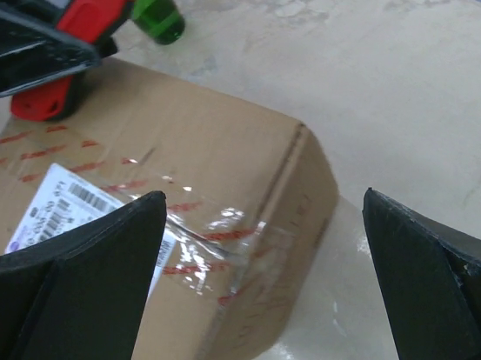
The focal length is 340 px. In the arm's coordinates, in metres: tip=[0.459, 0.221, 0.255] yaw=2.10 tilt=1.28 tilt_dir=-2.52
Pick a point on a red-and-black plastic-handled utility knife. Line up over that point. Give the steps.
Red-and-black plastic-handled utility knife: at (86, 16)
Where the gripper would land: (330, 255)
Gap right in the picture ≈ -0.119 m
Gap up in the picture ≈ 0.130 m
Picture right, in the arm's axes = (cos(yaw), sin(yaw)) = (cos(2.10), sin(2.10)) = (-0.505, 0.863)
Picture up, in the arm's axes = (-sin(yaw), cos(yaw)) = (-0.863, -0.505)
Move = gap right × picture right + gap up × picture up = -0.119 × (-0.505, 0.863) + 0.130 × (-0.863, -0.505) = (-0.052, -0.168) m
Target = tip + move = (0.459, 0.221) + (-0.052, -0.168) = (0.407, 0.053) m
Distance to move = √((-0.052)² + (-0.168)²) = 0.176 m
Lined up before the move (within 0.02 m)? 0.176 ≥ 0.02, so no
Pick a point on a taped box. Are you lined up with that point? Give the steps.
Taped box: at (243, 173)
Where the gripper would land: (330, 255)
Gap right in the picture ≈ -0.028 m
Gap up in the picture ≈ 0.030 m
Picture right, in the arm's axes = (cos(yaw), sin(yaw)) = (cos(2.10), sin(2.10)) = (-0.505, 0.863)
Picture up, in the arm's axes = (-sin(yaw), cos(yaw)) = (-0.863, -0.505)
Move = gap right × picture right + gap up × picture up = -0.028 × (-0.505, 0.863) + 0.030 × (-0.863, -0.505) = (-0.012, -0.039) m
Target = tip + move = (0.459, 0.221) + (-0.012, -0.039) = (0.447, 0.182) m
Distance to move = √((-0.012)² + (-0.039)²) = 0.041 m
Lined up (within 0.02 m)? 0.041 ≥ 0.02, so no
